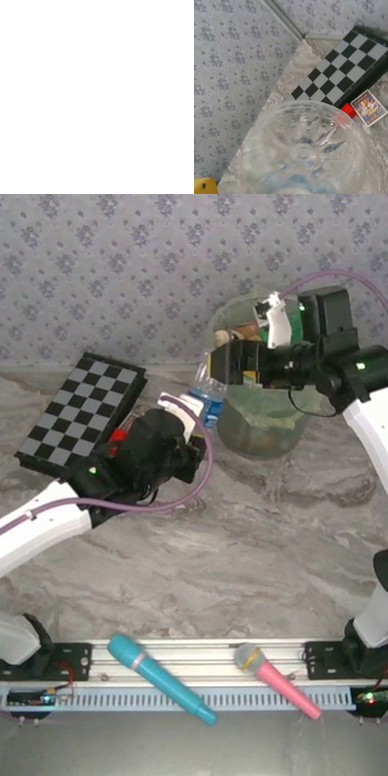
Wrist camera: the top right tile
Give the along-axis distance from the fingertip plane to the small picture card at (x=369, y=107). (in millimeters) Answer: Roughly 378 millimeters ahead of the tips.
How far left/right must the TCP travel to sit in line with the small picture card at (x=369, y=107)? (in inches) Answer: Just about 6.4 inches to the right.
